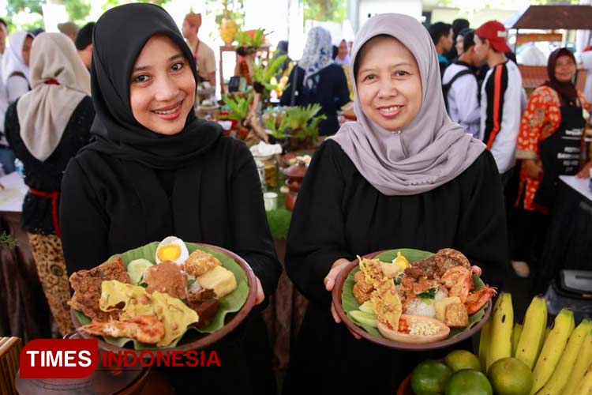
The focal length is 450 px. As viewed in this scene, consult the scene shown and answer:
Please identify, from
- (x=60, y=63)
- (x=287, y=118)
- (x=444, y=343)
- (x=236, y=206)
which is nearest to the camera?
(x=444, y=343)

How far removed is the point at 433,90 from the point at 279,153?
5.13 feet

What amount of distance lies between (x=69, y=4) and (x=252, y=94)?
1306 centimetres

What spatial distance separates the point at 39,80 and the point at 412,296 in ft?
7.10

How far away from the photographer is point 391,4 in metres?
15.6

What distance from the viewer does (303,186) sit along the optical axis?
1588mm

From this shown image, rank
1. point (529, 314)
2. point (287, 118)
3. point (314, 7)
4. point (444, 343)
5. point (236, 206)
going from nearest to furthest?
point (444, 343) < point (529, 314) < point (236, 206) < point (287, 118) < point (314, 7)

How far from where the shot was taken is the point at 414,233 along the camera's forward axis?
148 centimetres

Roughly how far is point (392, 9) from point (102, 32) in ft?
51.2

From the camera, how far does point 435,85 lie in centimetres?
152

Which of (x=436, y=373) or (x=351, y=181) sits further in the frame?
(x=351, y=181)

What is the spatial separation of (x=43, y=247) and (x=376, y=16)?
198 centimetres

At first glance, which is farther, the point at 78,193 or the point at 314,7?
the point at 314,7

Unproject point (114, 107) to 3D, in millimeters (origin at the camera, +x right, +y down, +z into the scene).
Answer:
(-539, -266, 1335)

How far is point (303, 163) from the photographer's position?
2.51m

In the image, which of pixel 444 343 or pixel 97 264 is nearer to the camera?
pixel 444 343

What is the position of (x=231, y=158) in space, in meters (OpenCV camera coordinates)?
(-0.21, -0.13, 1.44)

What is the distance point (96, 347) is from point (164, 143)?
0.63m

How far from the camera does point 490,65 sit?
12.9ft

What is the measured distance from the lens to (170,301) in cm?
95

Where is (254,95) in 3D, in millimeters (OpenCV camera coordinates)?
(-337, -832, 3652)

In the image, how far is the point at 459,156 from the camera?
148 cm

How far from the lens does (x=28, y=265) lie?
8.45ft
